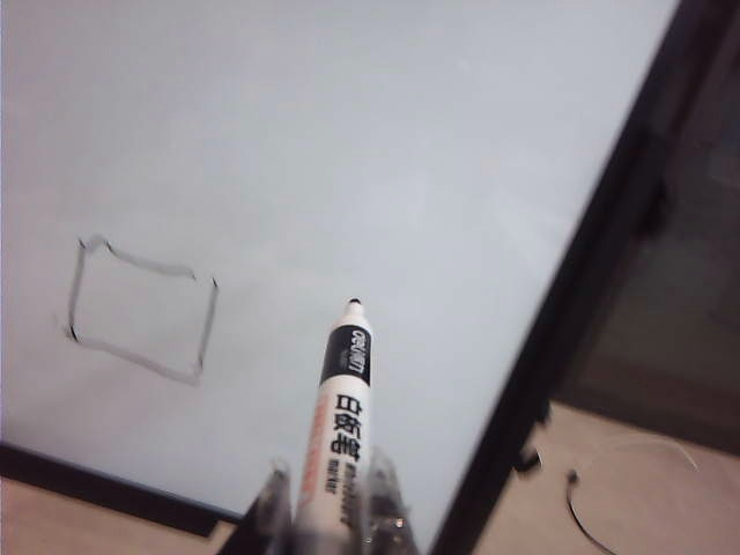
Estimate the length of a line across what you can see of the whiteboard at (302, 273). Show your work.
Real size: about 48.6 cm
Opposite edges: (7, 272), (551, 275)
Apparent size = sqrt((551 - 7)^2 + (275 - 272)^2) = 544 px
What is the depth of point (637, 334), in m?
2.115
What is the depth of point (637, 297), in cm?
205.1
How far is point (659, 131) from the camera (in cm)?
36.6
